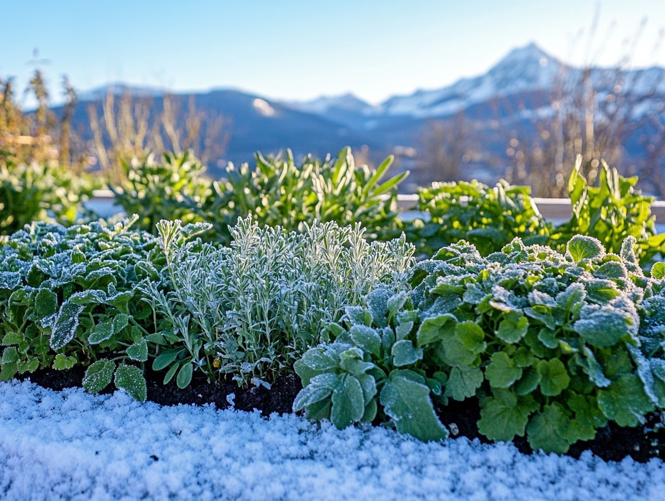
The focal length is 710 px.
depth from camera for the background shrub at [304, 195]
142.4 cm.
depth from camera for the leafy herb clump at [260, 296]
96.6 cm.
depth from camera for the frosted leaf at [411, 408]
86.4 cm.
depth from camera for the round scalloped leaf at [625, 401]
82.2 cm.
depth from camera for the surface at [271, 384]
100.4 cm.
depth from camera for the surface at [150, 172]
166.5 cm.
